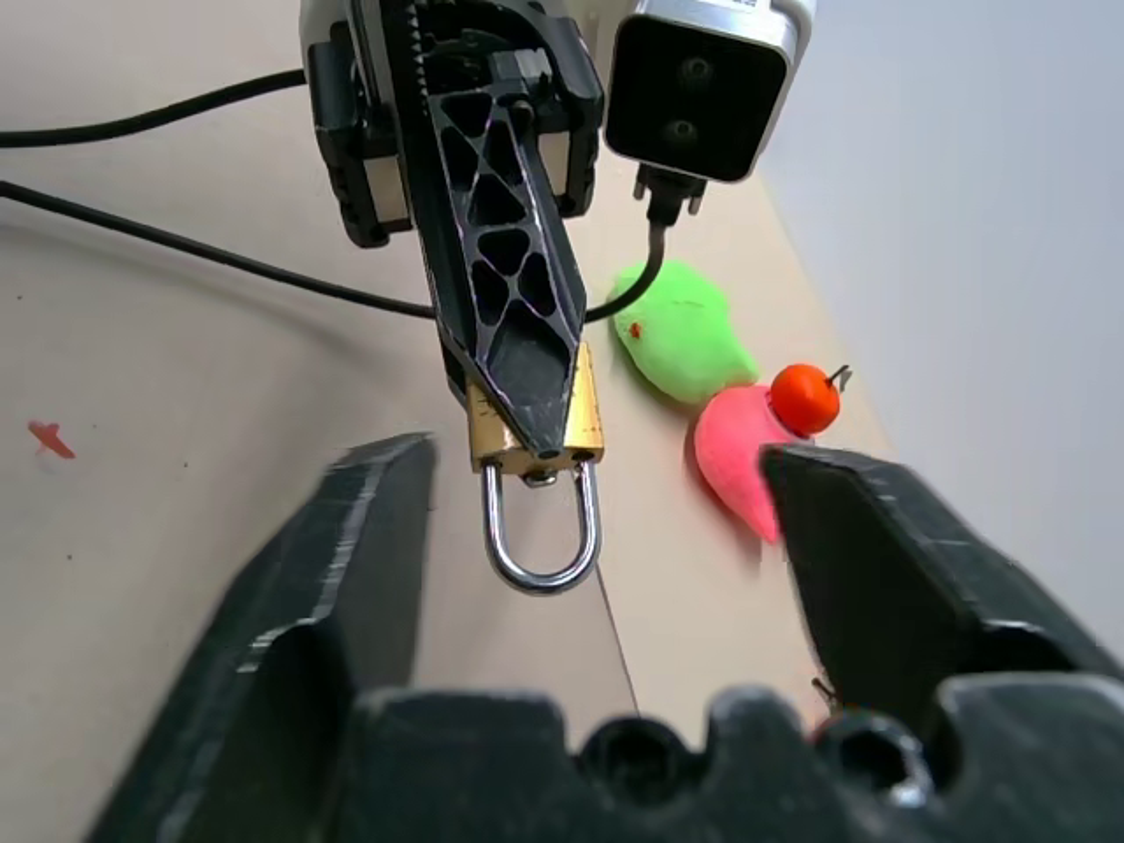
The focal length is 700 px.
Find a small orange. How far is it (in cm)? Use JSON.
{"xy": [806, 396], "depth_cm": 38.7}
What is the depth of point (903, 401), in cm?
64.2
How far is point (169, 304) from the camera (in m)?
0.267
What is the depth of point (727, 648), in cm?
38.1
